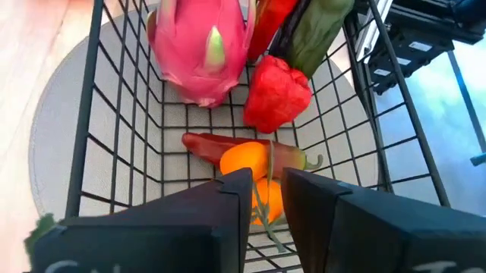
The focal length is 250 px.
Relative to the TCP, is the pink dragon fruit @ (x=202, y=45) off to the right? no
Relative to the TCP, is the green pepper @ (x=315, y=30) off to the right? yes
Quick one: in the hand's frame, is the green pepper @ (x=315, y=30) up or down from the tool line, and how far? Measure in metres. Move the gripper 0.074m up.
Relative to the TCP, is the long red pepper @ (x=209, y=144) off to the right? no
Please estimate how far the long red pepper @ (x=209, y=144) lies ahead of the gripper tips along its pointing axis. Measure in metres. 0.120m in the pointing direction.
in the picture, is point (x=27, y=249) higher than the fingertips No.
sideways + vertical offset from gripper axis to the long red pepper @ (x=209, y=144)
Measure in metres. You'd move 0.045m left and 0.029m down.
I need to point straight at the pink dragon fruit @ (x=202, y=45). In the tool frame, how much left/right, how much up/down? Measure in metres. Shift 0.047m left and 0.059m up.
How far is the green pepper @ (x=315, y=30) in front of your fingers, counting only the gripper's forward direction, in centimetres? Still 16.8cm.
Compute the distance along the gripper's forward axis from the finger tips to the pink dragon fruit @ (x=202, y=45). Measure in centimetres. That'd be 12.5cm.
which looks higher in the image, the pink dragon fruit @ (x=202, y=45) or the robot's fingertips The pink dragon fruit @ (x=202, y=45) is higher in the image.
